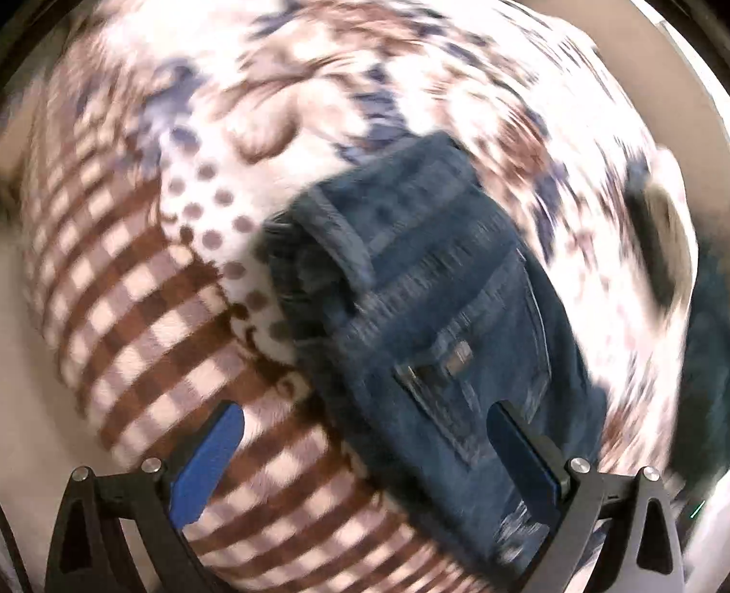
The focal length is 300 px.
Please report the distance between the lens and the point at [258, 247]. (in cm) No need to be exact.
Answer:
14
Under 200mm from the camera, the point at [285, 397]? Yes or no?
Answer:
Yes.
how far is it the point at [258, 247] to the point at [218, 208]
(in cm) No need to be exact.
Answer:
3
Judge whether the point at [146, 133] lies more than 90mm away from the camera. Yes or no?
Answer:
Yes.
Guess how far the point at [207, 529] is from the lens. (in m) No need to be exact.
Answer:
0.11
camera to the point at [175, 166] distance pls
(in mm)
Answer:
132
